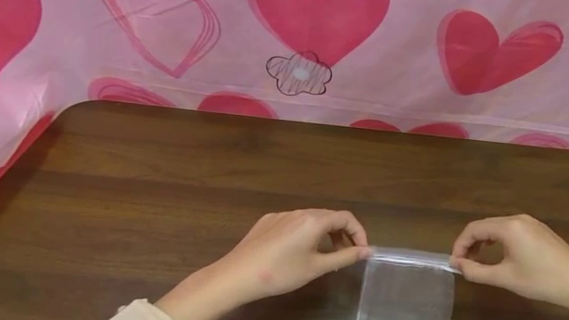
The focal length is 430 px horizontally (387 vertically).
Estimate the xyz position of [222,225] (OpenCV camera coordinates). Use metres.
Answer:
(-0.070, 0.087, 0.552)

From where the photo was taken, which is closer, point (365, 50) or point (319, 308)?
point (319, 308)

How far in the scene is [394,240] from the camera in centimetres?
51.8

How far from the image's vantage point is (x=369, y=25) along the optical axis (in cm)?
50.5

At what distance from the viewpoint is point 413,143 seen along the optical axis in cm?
62.5

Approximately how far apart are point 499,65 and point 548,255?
0.951 ft

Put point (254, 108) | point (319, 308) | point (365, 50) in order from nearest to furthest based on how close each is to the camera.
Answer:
point (319, 308) < point (365, 50) < point (254, 108)

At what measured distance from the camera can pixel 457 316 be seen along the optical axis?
1.404 ft

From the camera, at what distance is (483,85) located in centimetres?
52.6

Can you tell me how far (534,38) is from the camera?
17.88 inches

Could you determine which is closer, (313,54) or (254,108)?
(313,54)

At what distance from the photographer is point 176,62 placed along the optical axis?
0.63 m

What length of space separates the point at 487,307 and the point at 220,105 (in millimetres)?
483

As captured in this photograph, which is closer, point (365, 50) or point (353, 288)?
point (353, 288)

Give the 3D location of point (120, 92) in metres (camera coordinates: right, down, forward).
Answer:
(-0.229, -0.110, 0.710)

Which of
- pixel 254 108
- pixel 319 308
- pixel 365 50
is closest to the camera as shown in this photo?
pixel 319 308

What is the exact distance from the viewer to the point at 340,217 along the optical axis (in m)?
0.39

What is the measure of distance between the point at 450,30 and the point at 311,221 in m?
0.30

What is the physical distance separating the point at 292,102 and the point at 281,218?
0.30 metres

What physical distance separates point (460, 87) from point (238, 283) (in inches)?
15.15

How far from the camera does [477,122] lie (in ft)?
1.93

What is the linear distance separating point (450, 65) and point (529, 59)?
3.93 inches

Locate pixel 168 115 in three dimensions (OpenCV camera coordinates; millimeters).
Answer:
(-167, -74, 710)
